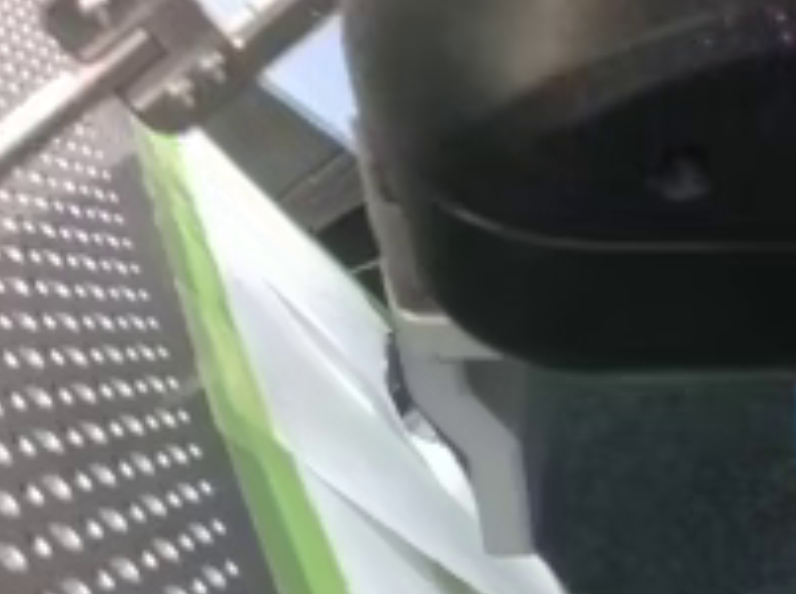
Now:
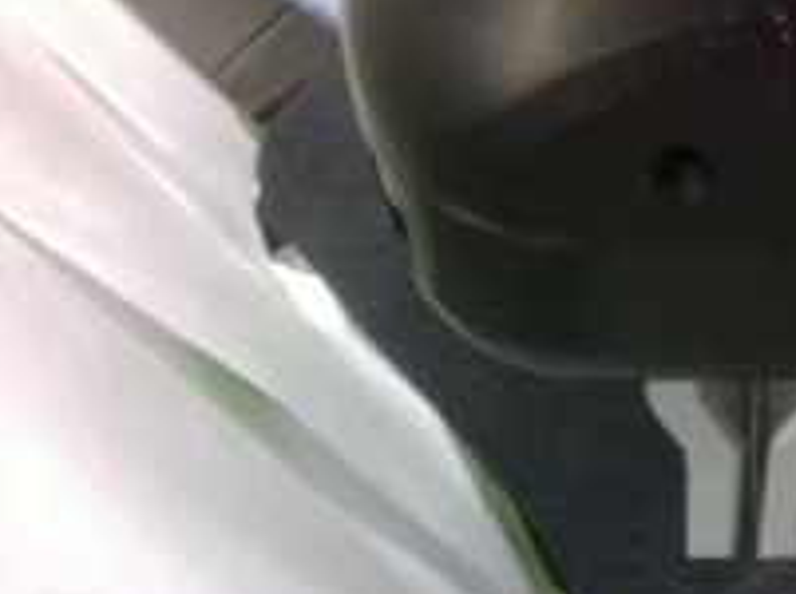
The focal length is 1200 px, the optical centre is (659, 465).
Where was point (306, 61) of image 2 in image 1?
[356, 185]
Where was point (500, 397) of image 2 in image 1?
[600, 552]
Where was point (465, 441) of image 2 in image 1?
[568, 588]
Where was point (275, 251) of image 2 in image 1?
[405, 418]
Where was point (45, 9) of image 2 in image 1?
[261, 246]
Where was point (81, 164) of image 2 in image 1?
[331, 406]
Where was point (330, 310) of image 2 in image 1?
[456, 475]
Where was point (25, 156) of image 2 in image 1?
[320, 422]
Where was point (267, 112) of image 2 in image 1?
[316, 229]
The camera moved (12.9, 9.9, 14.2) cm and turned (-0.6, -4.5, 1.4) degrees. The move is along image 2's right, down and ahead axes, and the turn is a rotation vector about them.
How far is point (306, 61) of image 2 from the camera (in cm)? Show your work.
Match in image 1: (356, 185)
Lens distortion: small
Without the rotation = (356, 185) rotated by (0.6, 4.5, -1.4) degrees = (447, 183)
Shift in x = 447 − 306 = 141 px
Pixels from centre = 447 − 659 = -212 px
Depth = (focal length × move right − pixels from centre × move ahead) ÷ shift = (1200 × 12.9 − (-212) × 14.2) ÷ 141 = (15480 − (-3010.4)) ÷ 141 = 18490.4 ÷ 141 = 131.1 cm
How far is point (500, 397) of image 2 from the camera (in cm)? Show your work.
Match in image 1: (600, 552)
Lens distortion: small
Without the rotation = (600, 552) rotated by (0.6, 4.5, -1.4) degrees = (696, 540)
Shift in x = 696 − 500 = 196 px
Pixels from centre = 696 − 659 = 37 px
Depth = (focal length × move right − pixels from centre × move ahead) ÷ shift = (1200 × 12.9 − 37 × 14.2) ÷ 196 = (15480 − 525.4) ÷ 196 = 14954.6 ÷ 196 = 76.3 cm
